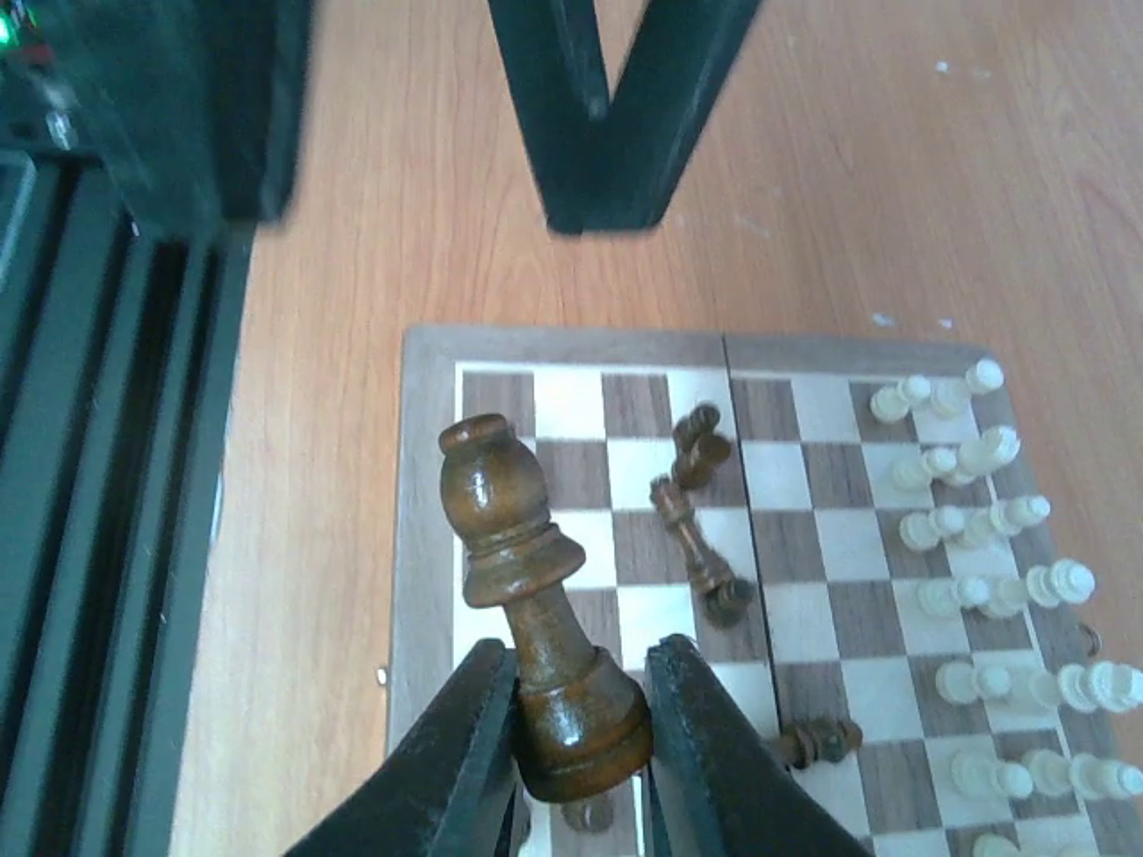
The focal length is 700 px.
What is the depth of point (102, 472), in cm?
28.2
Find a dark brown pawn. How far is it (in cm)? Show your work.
Location: (581, 740)
Edges: (476, 416), (601, 791)
Span in pixels = sqrt((601 - 476)**2 + (791 - 416)**2) = 395 px
Real span ~ 4.3 cm
Distance = focal length * real span / span in pixels = 700 * 4.3 / 395 = 7.6 cm
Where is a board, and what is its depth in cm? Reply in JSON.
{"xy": [804, 509], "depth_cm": 29.7}
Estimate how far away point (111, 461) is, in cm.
28.4
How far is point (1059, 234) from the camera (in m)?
0.422
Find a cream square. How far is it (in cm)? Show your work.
Location: (775, 465)
Edges: (772, 443), (781, 508)
Span in pixels = sqrt((781 - 772)**2 + (508 - 443)**2) = 66 px
Real span ~ 2.9 cm
Distance = focal length * real span / span in pixels = 700 * 2.9 / 66 = 30.8 cm
